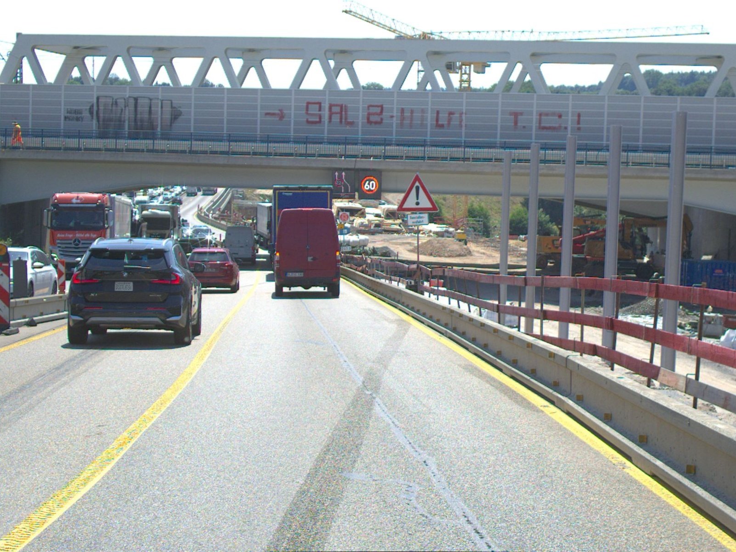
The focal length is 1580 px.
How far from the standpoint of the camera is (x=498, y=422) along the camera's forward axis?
13.7 metres

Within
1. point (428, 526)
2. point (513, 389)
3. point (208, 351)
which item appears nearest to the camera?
point (428, 526)

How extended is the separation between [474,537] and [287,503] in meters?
1.47

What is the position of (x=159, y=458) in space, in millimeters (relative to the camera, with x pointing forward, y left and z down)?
(11188, 1475, 1288)

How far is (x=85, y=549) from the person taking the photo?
7.91 metres

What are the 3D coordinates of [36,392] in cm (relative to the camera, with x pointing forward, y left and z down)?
(1609, 338, 118)

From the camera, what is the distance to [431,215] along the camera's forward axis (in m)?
42.4

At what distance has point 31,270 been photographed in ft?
101

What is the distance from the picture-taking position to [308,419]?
13956 mm

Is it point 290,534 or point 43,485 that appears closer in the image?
point 290,534

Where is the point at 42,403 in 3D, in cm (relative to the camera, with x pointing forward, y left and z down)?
(1503, 309, 120)

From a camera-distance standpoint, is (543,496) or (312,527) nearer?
(312,527)

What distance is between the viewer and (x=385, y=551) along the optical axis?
313 inches

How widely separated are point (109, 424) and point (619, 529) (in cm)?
596

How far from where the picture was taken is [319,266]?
46074 millimetres

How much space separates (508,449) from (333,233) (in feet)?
113

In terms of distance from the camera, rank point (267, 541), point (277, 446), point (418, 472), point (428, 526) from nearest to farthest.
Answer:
point (267, 541) < point (428, 526) < point (418, 472) < point (277, 446)

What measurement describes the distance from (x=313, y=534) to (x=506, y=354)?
1223 centimetres

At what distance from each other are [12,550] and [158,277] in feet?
48.6

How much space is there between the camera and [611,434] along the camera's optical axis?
41.2 feet

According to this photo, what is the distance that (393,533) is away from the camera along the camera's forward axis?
27.7 ft

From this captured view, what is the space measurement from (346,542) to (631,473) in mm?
3104

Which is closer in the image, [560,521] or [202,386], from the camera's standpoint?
[560,521]
